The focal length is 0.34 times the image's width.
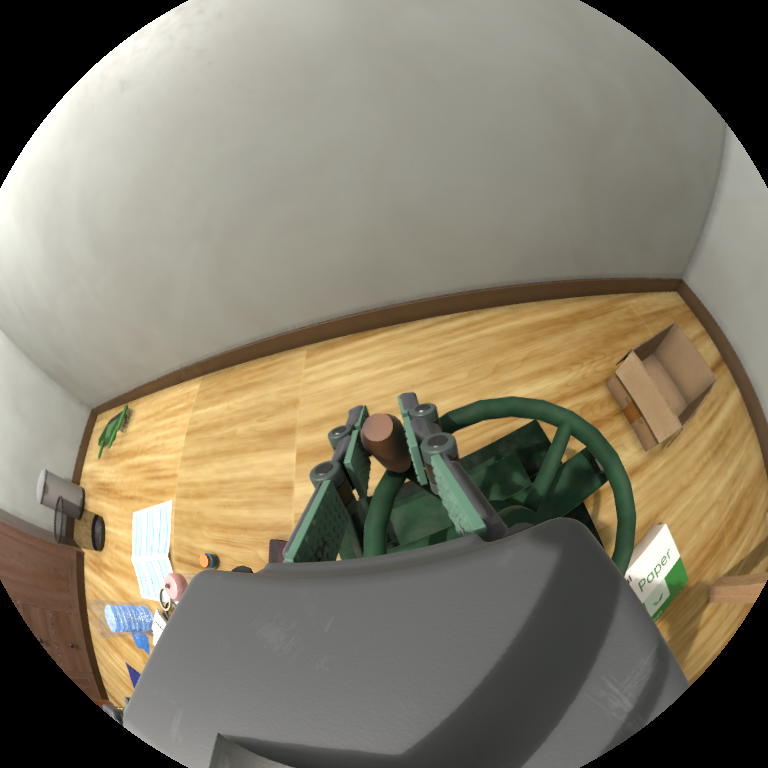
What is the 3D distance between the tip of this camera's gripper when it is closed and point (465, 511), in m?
0.10

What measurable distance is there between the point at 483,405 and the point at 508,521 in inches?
3.70

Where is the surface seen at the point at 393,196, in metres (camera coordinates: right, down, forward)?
(0.022, -0.428, 0.485)

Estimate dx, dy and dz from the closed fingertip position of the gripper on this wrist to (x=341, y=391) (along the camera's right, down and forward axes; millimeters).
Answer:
(-123, -7, 567)

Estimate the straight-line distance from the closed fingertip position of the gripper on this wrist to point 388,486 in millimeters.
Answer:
51

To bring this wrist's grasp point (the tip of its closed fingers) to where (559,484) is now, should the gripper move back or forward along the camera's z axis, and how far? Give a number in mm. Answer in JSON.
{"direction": "forward", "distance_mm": 66}

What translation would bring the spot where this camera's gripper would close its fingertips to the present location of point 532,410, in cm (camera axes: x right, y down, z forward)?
(12.1, -0.6, 2.1)

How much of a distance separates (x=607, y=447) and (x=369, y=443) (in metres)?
0.19

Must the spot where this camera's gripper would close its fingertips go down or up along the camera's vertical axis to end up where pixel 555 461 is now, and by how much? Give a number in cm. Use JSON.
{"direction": "down", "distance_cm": 3.1}

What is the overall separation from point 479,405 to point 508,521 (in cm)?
9.5

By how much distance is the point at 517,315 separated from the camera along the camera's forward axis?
74.3 cm

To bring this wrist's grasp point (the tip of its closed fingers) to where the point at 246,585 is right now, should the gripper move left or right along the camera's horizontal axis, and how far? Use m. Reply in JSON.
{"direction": "left", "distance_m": 0.030}

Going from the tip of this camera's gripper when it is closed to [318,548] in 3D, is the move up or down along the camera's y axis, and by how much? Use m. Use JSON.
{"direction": "down", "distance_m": 0.031}

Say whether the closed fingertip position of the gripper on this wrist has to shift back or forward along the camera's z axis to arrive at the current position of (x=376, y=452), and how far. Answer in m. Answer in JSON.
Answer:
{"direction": "back", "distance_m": 0.033}

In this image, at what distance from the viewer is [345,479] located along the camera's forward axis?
0.372 ft

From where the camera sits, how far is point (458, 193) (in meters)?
0.48

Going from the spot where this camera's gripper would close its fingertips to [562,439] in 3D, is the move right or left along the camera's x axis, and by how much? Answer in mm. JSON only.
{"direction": "right", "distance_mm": 141}

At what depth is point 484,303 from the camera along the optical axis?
764mm

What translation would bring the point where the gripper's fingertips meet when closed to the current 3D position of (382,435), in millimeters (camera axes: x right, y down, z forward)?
(-2, -2, -37)

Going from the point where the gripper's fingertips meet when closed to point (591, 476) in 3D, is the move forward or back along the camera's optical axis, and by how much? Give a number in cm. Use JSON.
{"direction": "forward", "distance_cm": 5.7}
